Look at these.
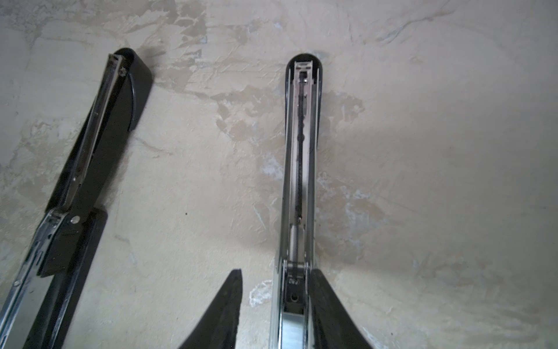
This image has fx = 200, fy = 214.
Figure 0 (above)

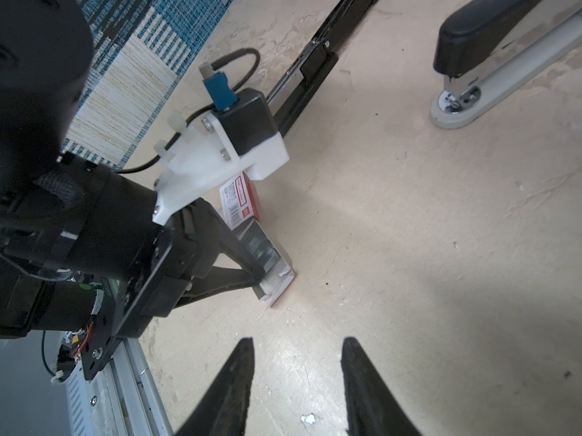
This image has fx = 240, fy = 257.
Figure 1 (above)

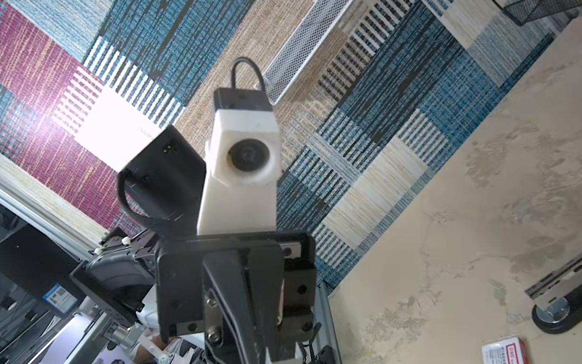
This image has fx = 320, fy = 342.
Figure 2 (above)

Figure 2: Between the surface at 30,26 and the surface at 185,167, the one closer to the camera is the surface at 185,167.
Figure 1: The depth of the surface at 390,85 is 240 millimeters.
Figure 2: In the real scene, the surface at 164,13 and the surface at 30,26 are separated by 277 millimeters, point to point.
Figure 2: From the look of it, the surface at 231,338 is 170 millimeters from the camera.
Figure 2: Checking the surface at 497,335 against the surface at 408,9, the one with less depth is the surface at 497,335.
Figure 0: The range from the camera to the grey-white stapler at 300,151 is 151 millimeters.
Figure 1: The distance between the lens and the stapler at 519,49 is 182 millimeters.
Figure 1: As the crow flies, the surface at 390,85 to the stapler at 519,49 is 96 millimeters.
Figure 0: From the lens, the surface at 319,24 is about 183 millimeters away.
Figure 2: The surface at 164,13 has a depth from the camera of 674 millimeters.
